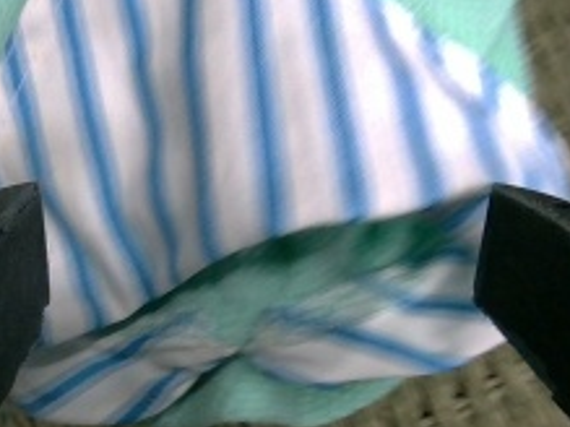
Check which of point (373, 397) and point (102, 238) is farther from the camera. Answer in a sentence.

It's point (373, 397).

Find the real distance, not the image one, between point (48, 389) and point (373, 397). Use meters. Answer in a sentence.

They're about 0.08m apart.

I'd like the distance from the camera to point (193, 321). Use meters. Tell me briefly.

Roughly 0.13m.

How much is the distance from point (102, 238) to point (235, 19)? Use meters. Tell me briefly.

Approximately 0.05m.

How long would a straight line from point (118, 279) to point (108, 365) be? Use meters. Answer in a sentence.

It's about 0.03m.

